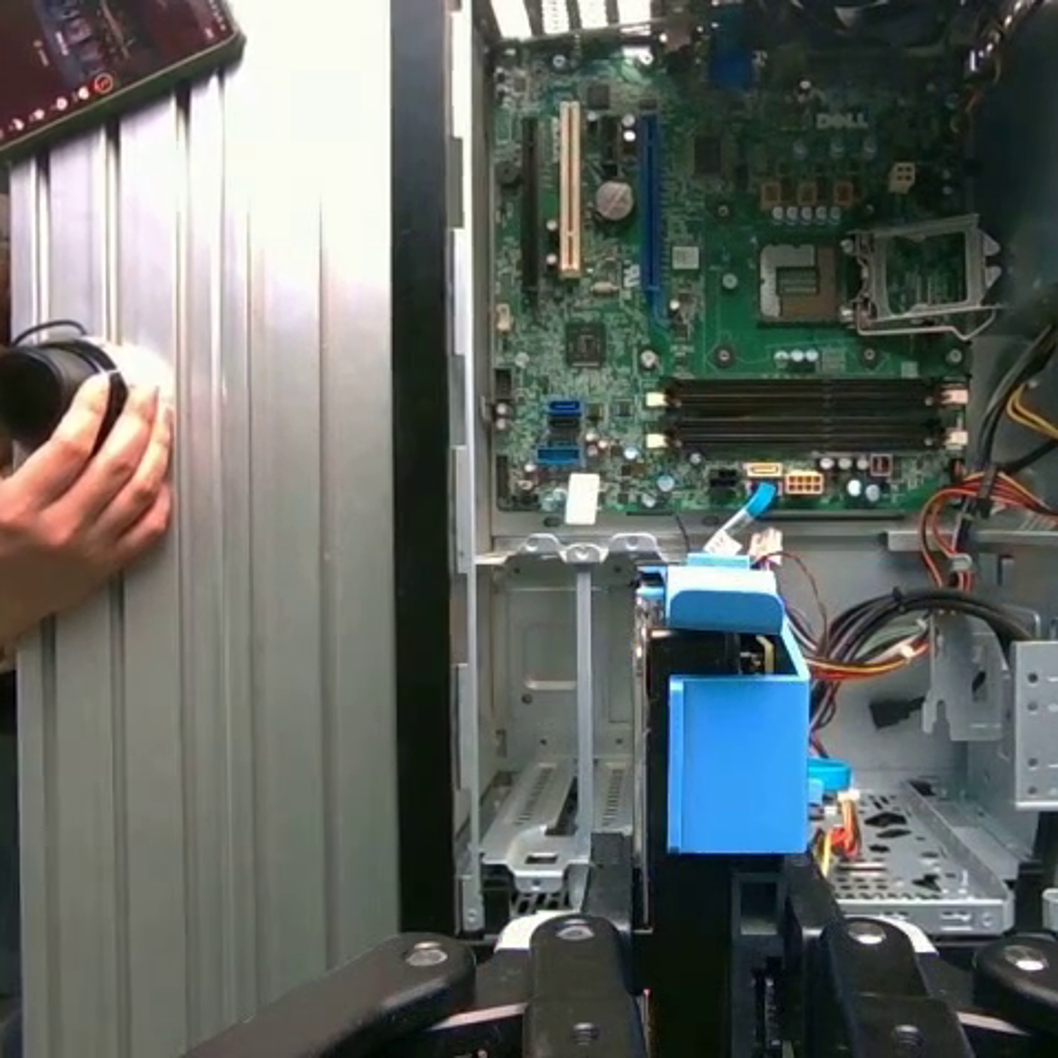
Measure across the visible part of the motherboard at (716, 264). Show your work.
True size ≈ 24.6 cm
Edge pixels: (495, 263), (989, 266)
Apparent size = √((989 − 495)² + (266 − 263)²) = 494 px
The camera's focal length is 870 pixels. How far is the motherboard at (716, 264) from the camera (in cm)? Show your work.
Depth = focal length × true size / apparent size = 870 × 24.6 / 494 = 43.3 cm
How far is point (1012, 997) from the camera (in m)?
0.10
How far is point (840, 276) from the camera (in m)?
0.45
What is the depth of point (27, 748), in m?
0.48
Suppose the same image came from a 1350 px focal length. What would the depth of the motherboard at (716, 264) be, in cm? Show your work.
Depth = focal length × true size / apparent size = 1350 × 24.6 / 494 = 67.2 cm
